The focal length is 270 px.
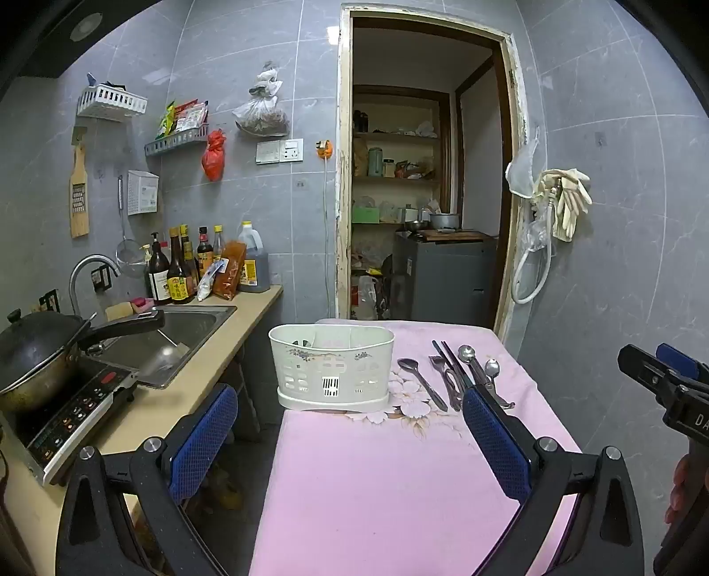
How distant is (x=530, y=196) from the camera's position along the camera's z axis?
794mm

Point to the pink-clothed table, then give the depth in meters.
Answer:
[377, 488], 0.285 meters

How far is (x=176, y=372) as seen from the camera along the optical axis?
46.1 cm

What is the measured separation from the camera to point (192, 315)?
29.72 inches

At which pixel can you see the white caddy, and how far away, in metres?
(333, 368), 0.380 metres

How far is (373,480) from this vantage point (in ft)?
0.97

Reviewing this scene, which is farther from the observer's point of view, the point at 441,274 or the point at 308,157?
the point at 441,274

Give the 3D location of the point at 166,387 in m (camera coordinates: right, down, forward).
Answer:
(-0.349, 0.149, 0.418)

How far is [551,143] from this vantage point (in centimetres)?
71.4

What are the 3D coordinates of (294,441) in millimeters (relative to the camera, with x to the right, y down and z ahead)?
(-82, 192, 356)

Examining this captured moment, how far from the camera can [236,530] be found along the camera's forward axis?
709 millimetres

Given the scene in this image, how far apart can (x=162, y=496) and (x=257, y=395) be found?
124.4 centimetres

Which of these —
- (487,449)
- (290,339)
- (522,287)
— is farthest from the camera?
(522,287)

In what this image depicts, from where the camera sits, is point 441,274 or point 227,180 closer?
point 227,180

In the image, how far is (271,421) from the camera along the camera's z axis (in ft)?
4.05

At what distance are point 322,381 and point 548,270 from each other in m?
0.95

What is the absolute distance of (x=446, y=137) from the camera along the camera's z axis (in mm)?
1776

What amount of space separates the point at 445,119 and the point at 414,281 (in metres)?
1.50

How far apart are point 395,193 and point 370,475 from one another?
2.19 meters
